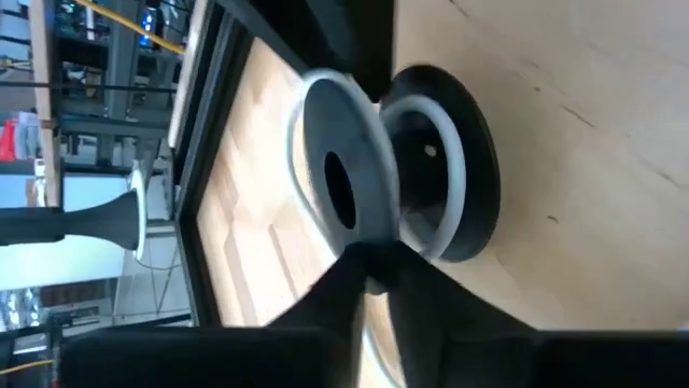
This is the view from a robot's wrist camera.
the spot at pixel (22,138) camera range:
213.8 cm.
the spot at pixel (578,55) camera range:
9.6 cm.
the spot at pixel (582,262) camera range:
9.6 cm.
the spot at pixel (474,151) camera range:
9.9 cm.
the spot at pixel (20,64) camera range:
178.0 cm.
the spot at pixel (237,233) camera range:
29.7 cm.
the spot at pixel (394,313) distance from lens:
9.4 cm.
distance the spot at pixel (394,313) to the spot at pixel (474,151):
5.0 cm.
